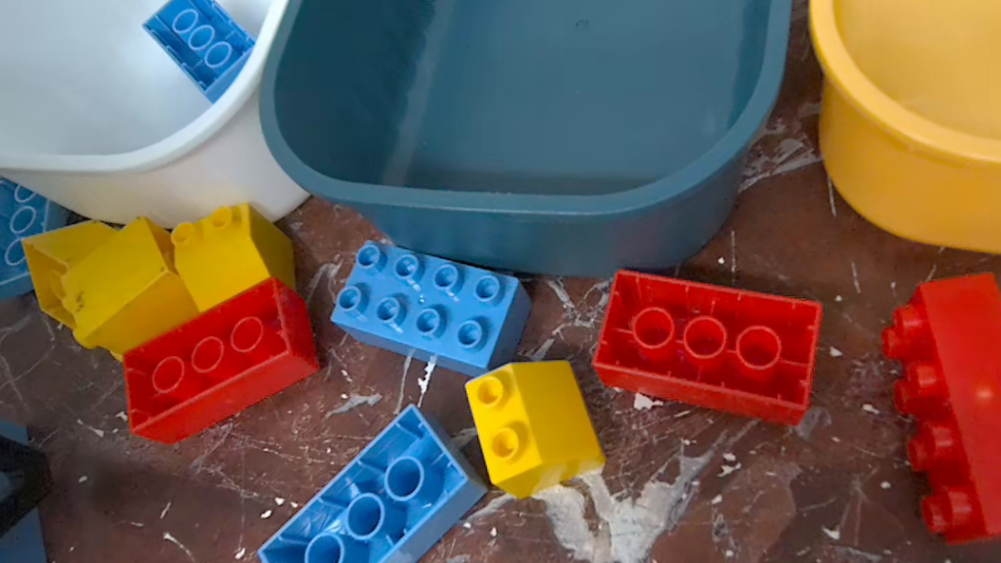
Toward the teal tub at pixel 501,220, the legos must move in the image in this vertical direction: up.
To place the red brick at pixel 220,360 at the teal tub at pixel 501,220, the robot would have to move it horizontally to the right in the image.
In the photo, the legos appears, relative to the red brick at pixel 220,360, more to the right.
To place the white tub at pixel 108,172 at the legos, the robot would have to move it horizontally to the right in the image.
Sliding the teal tub at pixel 501,220 over to the red brick at pixel 220,360 would move it in the image in this vertical direction: down.
